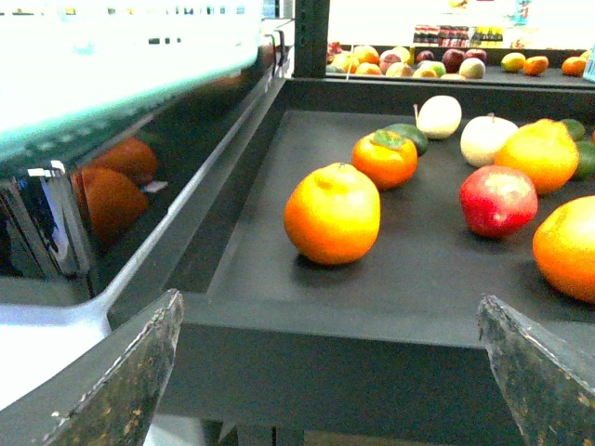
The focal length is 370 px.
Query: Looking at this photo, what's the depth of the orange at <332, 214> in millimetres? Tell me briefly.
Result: The depth of the orange at <332, 214> is 312 millimetres.
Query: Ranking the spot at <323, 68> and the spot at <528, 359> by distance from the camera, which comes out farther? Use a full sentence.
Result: In this photo, of the spot at <323, 68> and the spot at <528, 359>, the more distant one is the spot at <323, 68>.
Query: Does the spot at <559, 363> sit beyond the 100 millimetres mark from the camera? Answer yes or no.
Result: no
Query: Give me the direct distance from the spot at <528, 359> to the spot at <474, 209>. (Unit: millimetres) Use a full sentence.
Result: The distance separating the spot at <528, 359> and the spot at <474, 209> is roughly 327 millimetres.
